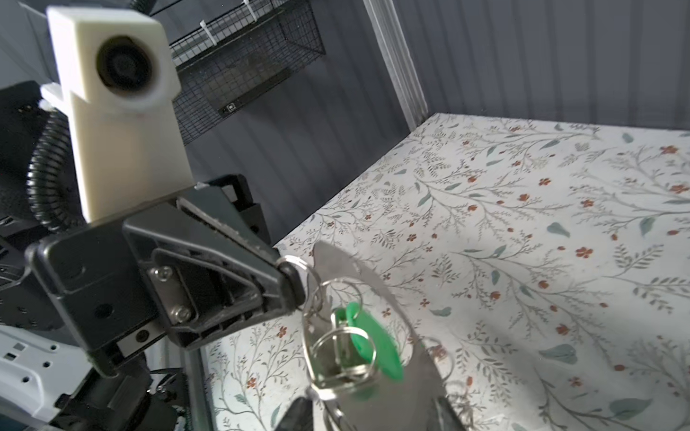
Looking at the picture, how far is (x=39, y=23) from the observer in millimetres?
129

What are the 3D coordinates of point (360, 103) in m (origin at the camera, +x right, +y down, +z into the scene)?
(0.042, -0.263, 0.815)

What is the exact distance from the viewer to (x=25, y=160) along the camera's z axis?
0.595 feet

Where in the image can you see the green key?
[376,334]

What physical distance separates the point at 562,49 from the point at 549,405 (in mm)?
502

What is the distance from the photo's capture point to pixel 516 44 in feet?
1.82

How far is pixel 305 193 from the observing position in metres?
0.80

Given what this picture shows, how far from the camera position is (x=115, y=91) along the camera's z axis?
13.6 centimetres

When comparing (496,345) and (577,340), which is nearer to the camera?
(577,340)

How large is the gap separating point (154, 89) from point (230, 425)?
16.51 inches

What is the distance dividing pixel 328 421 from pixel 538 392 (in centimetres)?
26.0

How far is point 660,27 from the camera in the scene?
0.39 metres

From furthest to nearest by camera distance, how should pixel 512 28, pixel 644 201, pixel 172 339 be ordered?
1. pixel 512 28
2. pixel 644 201
3. pixel 172 339

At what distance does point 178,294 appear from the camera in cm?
15.3

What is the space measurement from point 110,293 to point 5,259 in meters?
0.14

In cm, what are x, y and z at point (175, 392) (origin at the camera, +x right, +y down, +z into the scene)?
(-26.0, 25.9, 50.4)

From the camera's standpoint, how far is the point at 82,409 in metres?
0.36

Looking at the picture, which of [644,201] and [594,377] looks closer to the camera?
[594,377]
